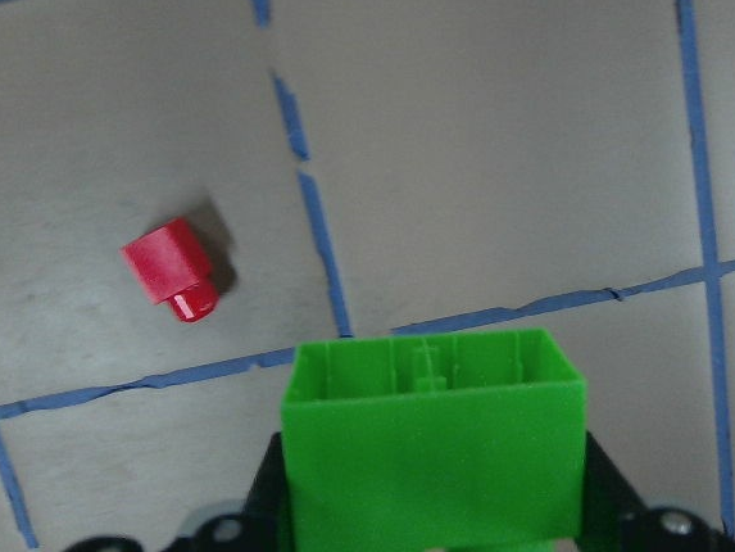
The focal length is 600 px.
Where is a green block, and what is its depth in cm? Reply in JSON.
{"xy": [444, 439], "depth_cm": 12.0}
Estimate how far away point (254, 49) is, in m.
0.338
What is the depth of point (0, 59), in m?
0.333
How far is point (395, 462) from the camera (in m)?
0.120
